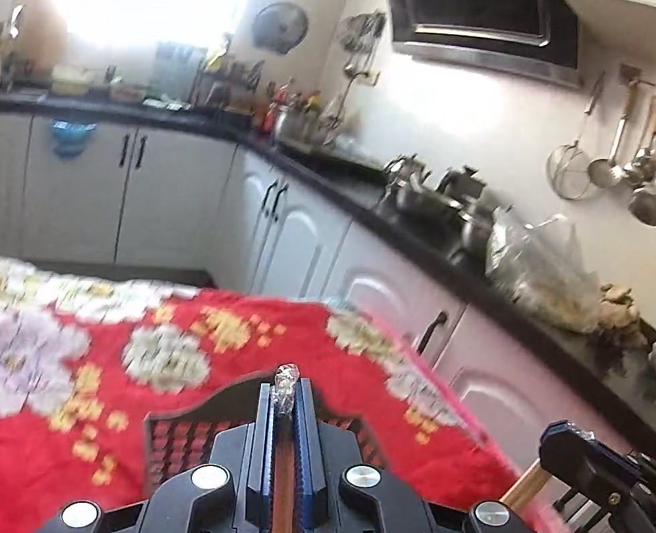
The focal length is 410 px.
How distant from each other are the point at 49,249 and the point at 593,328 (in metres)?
1.764

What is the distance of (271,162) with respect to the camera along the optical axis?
1.360m

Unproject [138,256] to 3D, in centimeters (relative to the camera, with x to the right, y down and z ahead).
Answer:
(-78.9, -5.2, 160.9)

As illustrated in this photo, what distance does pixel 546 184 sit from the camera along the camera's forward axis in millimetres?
1124

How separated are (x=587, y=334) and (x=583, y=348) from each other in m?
0.106

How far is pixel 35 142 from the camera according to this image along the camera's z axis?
46.07 inches

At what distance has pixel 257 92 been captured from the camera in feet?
6.475

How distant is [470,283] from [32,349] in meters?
0.658

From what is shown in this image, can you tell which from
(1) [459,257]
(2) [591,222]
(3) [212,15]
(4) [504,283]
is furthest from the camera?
(3) [212,15]

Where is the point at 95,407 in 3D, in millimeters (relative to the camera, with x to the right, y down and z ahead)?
(-235, 142, 356)

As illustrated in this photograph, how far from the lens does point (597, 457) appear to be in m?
0.124

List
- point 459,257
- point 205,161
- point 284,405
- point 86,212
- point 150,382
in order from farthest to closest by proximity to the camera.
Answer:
1. point 205,161
2. point 86,212
3. point 459,257
4. point 150,382
5. point 284,405

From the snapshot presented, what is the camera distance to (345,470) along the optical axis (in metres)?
0.077

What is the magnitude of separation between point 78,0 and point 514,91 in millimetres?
1941

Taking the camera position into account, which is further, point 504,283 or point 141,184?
point 141,184

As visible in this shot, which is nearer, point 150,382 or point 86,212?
point 150,382

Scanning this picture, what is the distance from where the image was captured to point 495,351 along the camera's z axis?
2.133 ft

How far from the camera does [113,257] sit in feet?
5.084

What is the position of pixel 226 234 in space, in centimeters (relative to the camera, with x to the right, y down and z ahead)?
(-41.0, -13.1, 164.6)

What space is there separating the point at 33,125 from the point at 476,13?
1590 mm

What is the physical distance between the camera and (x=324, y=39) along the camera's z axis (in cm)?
207.7

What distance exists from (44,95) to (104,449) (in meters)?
1.603

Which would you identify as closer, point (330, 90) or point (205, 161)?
point (205, 161)
